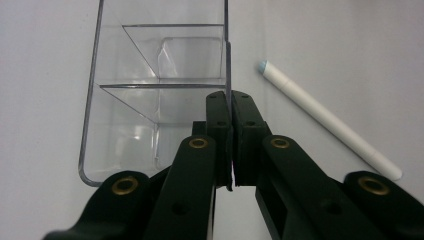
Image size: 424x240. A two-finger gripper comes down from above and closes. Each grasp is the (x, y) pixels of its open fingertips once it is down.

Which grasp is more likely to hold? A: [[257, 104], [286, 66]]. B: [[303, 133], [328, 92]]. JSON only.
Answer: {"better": "B", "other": "off_balance"}

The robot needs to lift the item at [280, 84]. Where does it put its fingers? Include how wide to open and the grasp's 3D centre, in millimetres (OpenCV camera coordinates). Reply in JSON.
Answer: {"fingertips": [[314, 134], [336, 105]], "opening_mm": 34, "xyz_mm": [100, 0, 191]}

